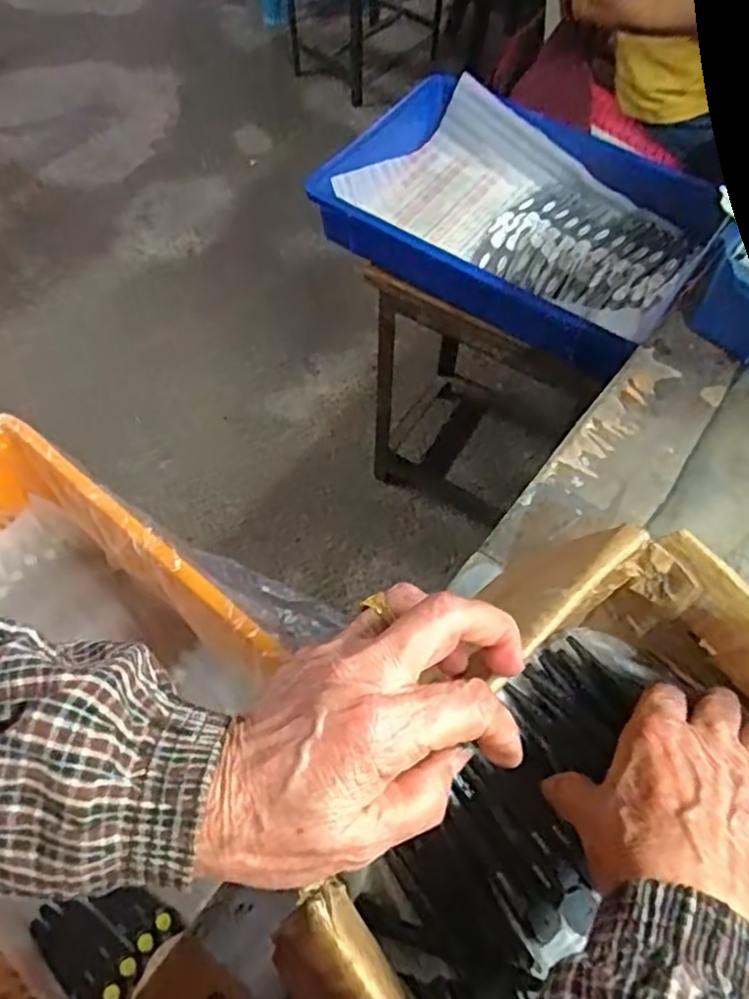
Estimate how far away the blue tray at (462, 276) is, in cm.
82.2
